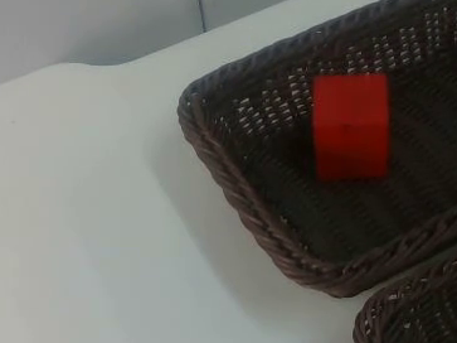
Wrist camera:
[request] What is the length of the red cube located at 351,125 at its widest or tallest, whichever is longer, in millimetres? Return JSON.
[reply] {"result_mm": 68}
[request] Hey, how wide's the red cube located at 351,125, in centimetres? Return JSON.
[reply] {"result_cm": 4.8}
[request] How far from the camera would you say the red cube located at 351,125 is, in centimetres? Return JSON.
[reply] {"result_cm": 49.2}
